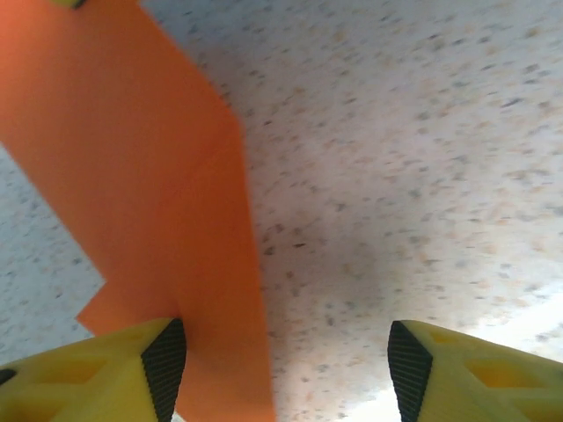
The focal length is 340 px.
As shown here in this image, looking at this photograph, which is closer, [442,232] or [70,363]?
[70,363]

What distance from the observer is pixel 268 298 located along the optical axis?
13.4cm

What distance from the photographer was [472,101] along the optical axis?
0.114 metres

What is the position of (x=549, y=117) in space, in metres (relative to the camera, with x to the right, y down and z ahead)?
(0.086, -0.030, 0.108)

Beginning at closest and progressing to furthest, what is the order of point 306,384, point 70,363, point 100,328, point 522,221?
point 70,363, point 522,221, point 306,384, point 100,328

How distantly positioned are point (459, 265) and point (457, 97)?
0.188ft

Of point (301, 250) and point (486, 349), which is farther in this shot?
point (301, 250)

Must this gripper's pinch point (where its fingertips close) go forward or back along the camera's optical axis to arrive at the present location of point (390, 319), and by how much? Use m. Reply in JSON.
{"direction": "forward", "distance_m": 0.030}

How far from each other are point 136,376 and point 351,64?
4.56 inches

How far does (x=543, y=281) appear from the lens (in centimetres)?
11.0

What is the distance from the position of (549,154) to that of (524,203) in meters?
0.017

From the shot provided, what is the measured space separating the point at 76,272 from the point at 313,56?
0.141m

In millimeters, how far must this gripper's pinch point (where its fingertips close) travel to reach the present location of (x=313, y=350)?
43

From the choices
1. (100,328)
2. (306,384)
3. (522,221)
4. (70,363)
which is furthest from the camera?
(100,328)

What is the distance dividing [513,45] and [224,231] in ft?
0.386

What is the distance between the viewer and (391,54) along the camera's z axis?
0.393 ft

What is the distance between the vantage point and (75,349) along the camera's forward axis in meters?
0.071

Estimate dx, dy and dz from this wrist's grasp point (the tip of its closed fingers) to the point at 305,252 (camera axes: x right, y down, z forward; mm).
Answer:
(8, -18, 37)

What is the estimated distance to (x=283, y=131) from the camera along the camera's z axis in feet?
0.428

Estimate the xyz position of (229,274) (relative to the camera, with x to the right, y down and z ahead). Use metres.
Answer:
(-0.020, 0.025, 0.133)

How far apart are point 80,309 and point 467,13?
7.74 inches

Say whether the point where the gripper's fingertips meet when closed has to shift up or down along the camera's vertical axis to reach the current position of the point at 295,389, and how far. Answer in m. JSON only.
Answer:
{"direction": "down", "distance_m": 0.036}

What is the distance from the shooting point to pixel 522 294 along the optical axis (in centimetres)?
11.2

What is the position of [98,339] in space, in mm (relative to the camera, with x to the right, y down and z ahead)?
(-41, 29, 75)

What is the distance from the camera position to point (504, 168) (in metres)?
0.112

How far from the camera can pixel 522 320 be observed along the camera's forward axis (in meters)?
0.112

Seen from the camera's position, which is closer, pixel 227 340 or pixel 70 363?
pixel 70 363
